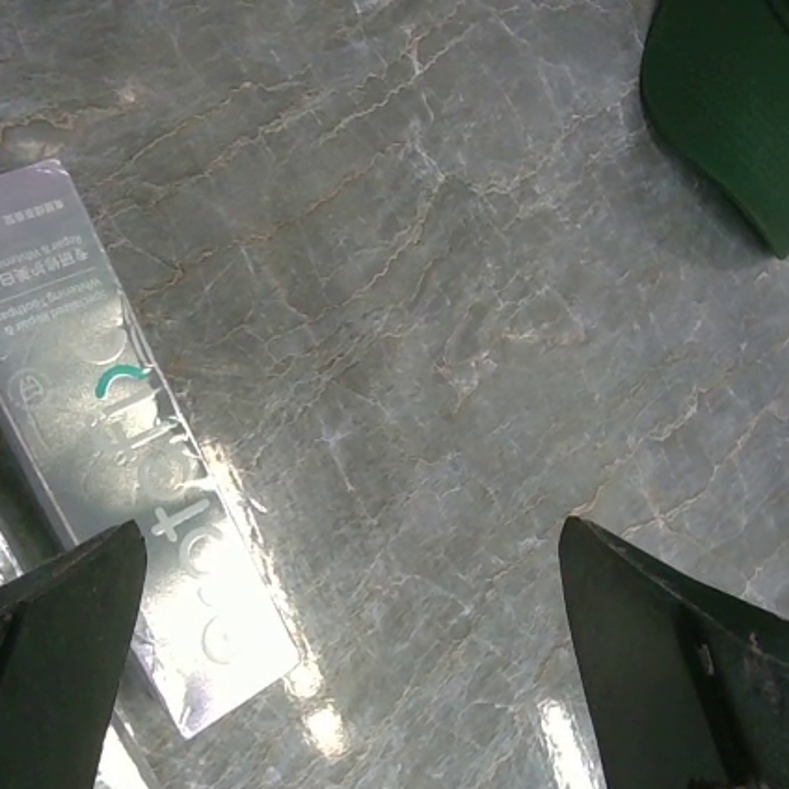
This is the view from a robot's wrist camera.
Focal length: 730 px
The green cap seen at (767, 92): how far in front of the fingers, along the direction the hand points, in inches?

10.6 inches.

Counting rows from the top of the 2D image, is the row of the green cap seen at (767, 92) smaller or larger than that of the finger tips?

Smaller.

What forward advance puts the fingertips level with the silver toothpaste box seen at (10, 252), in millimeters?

85 millimeters.

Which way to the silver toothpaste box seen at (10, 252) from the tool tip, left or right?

Left.

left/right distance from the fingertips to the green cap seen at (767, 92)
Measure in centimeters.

19.7 centimeters right.

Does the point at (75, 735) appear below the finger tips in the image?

Yes.

